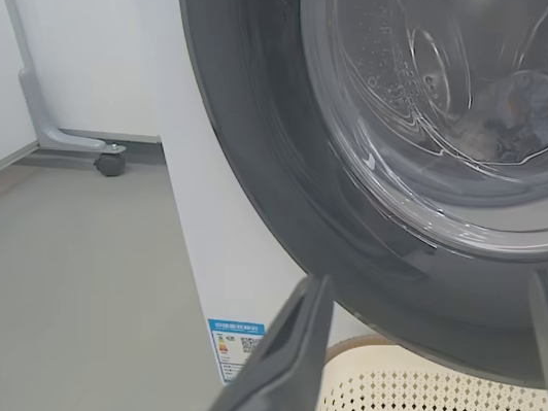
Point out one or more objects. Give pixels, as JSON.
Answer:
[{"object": "clothes", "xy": [520, 113]}]

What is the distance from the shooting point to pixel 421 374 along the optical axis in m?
0.524

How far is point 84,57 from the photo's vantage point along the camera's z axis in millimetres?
1202

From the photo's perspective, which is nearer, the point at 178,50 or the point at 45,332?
the point at 178,50

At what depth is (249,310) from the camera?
574mm

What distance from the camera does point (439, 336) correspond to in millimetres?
366

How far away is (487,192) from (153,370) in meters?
0.519

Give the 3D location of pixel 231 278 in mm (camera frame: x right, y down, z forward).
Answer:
(-43, 78, 560)

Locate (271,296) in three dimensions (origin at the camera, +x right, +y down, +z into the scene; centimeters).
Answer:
(-0.2, 9.7, 55.2)

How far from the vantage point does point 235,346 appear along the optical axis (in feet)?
1.994

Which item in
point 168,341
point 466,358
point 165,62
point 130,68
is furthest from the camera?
point 130,68

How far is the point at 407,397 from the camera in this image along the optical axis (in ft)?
1.772

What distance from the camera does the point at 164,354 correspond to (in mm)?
758

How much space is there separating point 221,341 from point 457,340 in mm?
323

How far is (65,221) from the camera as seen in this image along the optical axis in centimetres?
113.3

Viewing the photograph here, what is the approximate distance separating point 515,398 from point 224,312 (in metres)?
0.335

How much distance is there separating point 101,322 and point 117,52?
0.590 metres

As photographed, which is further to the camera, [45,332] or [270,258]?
[45,332]
